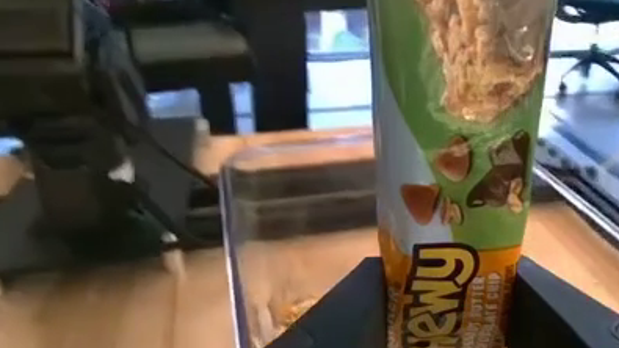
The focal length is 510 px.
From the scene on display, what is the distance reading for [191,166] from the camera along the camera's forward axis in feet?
1.392

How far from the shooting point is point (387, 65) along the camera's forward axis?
82mm

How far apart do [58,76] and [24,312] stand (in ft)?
0.469

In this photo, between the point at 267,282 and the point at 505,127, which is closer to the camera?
the point at 505,127

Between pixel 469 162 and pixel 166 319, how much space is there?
0.270 meters

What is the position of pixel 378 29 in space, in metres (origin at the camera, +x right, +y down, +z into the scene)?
(0.011, -0.023, 0.081)

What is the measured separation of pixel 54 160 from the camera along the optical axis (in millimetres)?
327

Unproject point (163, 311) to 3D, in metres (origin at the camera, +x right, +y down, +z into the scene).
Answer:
(-0.086, 0.082, 0.320)

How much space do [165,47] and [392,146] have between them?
55.7cm

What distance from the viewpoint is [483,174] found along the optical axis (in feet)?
0.278

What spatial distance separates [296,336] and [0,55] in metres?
0.277

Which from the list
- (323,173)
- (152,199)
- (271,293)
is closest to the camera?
(271,293)

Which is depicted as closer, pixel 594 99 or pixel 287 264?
pixel 287 264

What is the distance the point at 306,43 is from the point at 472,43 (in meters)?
0.589

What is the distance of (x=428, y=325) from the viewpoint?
0.326ft

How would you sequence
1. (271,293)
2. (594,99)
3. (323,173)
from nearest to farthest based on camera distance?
1. (271,293)
2. (323,173)
3. (594,99)

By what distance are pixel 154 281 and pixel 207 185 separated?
0.280ft

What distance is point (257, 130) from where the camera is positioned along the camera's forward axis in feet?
2.223

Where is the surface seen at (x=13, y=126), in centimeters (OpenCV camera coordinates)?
(-16.0, -2.6, 30.8)

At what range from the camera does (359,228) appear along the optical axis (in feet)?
1.264

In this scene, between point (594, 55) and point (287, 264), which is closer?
point (287, 264)

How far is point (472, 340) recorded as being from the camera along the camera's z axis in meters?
0.101

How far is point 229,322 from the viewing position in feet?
1.009
